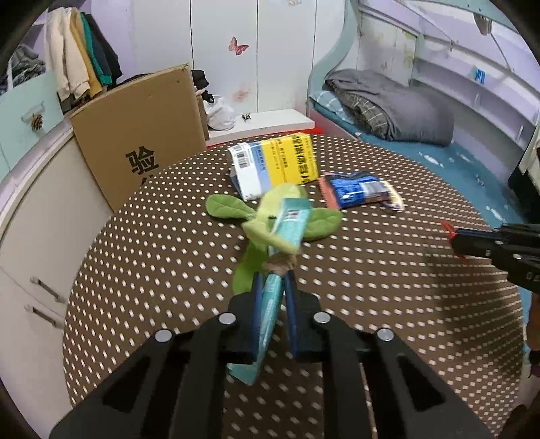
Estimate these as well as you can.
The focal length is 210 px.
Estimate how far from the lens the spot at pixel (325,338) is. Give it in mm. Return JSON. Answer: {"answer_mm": 68}
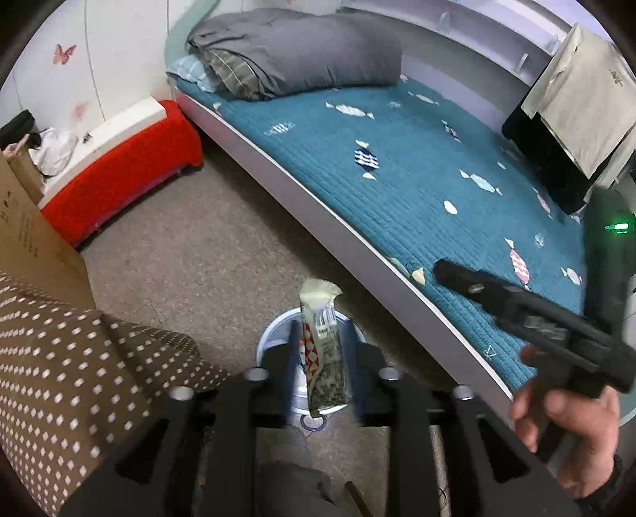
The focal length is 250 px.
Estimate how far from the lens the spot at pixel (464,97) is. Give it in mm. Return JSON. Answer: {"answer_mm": 944}
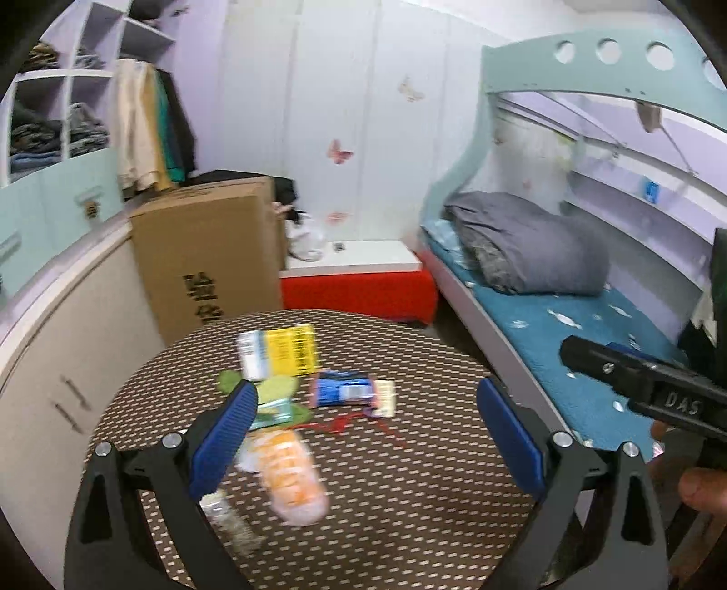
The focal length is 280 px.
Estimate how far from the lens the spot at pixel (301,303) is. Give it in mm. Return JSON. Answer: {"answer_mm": 1279}
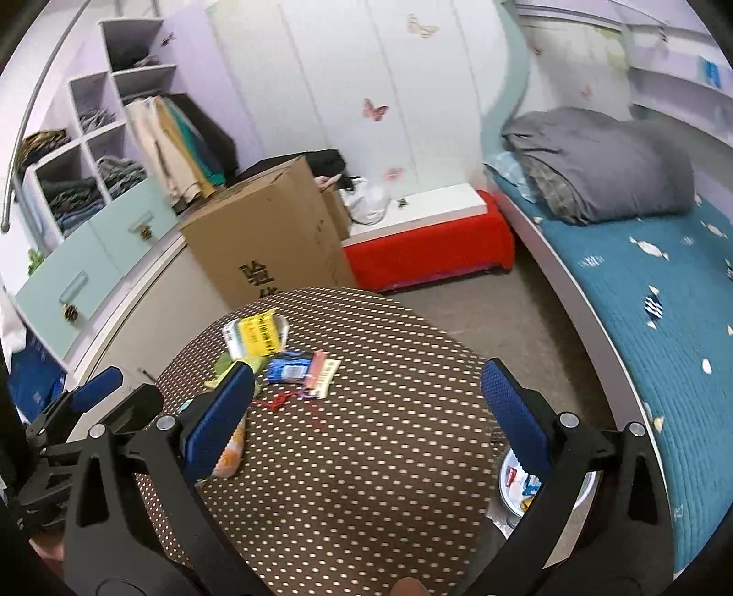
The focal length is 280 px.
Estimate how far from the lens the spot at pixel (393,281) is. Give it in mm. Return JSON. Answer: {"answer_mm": 1373}
